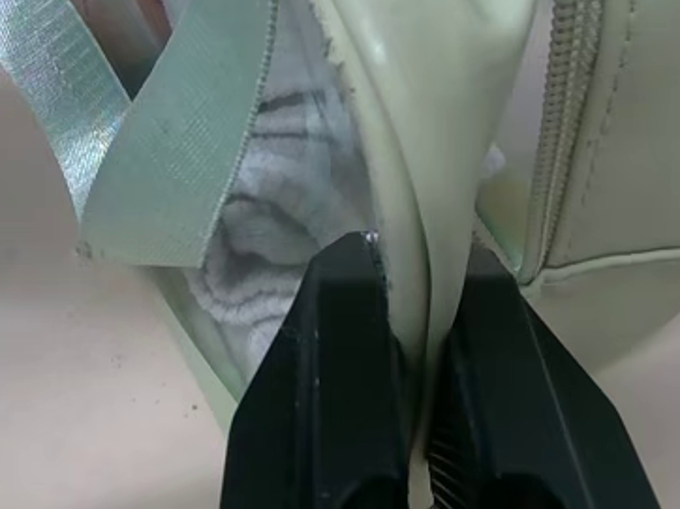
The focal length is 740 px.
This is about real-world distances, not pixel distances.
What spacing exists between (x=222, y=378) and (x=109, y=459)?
33mm

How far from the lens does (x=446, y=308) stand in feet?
0.230

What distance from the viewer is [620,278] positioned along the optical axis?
4.77 inches

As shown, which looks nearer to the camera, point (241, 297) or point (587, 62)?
point (587, 62)

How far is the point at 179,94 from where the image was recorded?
11.6 cm

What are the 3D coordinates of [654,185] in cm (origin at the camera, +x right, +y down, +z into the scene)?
(4.3, -1.0, 10.2)

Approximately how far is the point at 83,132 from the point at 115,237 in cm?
2.7

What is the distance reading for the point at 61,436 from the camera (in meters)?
0.181

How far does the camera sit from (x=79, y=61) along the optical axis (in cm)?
14.2

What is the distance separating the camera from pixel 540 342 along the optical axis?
0.069m

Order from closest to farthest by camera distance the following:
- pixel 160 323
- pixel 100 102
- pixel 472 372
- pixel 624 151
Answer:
pixel 472 372 < pixel 624 151 < pixel 100 102 < pixel 160 323

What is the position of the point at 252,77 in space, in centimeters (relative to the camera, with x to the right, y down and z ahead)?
(-1.3, -2.7, 11.1)

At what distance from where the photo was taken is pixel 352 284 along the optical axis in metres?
0.072

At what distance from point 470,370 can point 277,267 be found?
8.4 cm

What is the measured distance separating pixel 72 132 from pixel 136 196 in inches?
1.16

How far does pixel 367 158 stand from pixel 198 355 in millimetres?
129

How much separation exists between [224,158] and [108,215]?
0.075ft

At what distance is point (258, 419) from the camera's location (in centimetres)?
6.5

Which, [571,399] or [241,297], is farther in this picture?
[241,297]

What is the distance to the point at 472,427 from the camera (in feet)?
0.208

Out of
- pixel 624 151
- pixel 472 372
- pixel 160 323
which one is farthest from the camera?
pixel 160 323

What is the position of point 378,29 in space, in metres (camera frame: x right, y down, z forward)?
(0.004, -0.021, 0.066)
